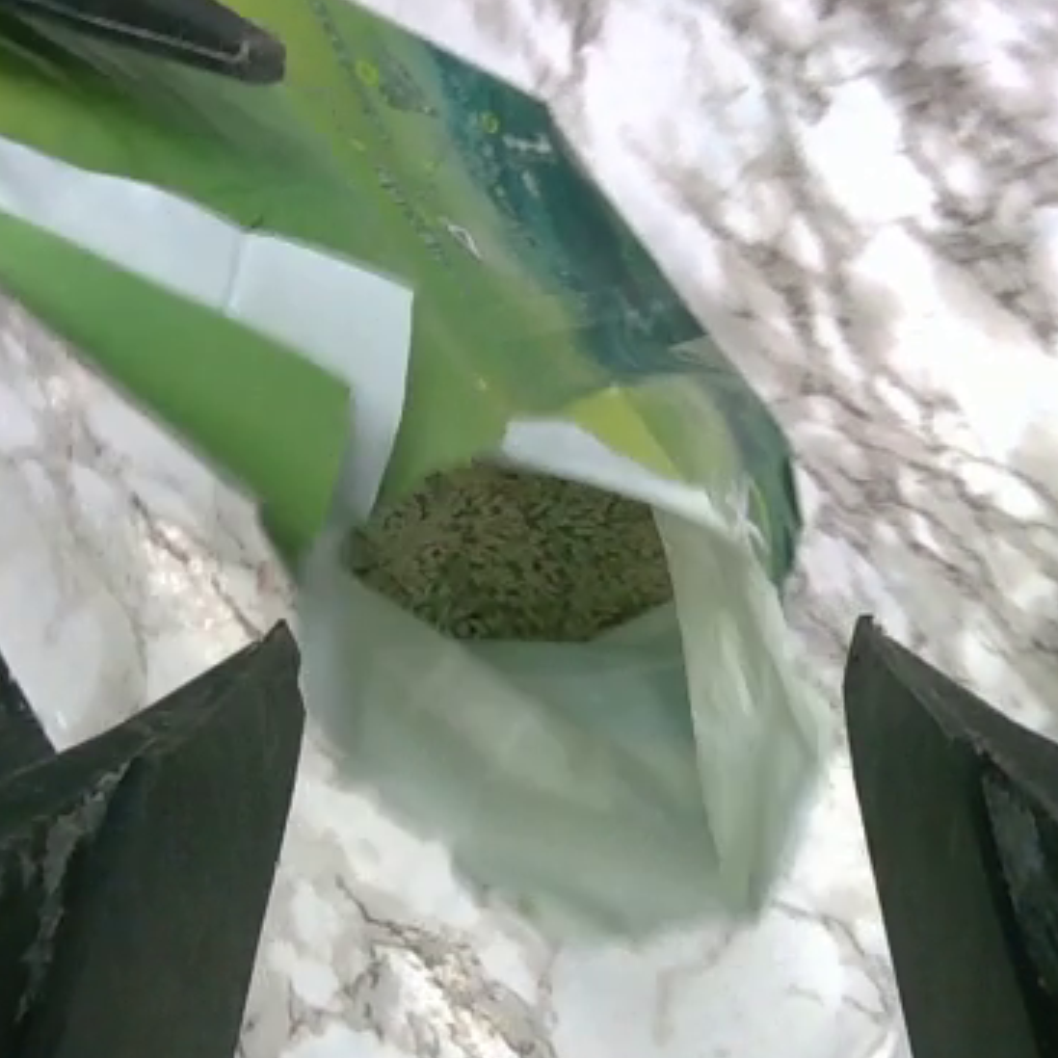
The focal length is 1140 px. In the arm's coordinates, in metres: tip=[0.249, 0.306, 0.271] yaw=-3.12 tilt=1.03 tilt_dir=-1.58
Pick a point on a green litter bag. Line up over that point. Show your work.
Green litter bag: pixel (357, 273)
Going straight down, the gripper lands at: (569, 677)
Offset right in the image ≈ -0.024 m
Offset up in the image ≈ 0.044 m
Image right, in the arm's axes = (cos(yaw), sin(yaw)) = (cos(-3.12), sin(-3.12)) = (-1.000, -0.022)
Image up, in the arm's axes = (-sin(yaw), cos(yaw)) = (0.022, -1.000)
Move = offset right × image right + offset up × image up = -0.024 × (-1.000, -0.022) + 0.044 × (0.022, -1.000) = (0.025, -0.043) m
Goal = tip + move = (0.249, 0.306) + (0.025, -0.043) = (0.274, 0.263) m
Distance to move = √(0.025² + (-0.043)²) = 0.050 m
Lined up before the move (within 0.02 m)? 0.050 ≥ 0.02, so no
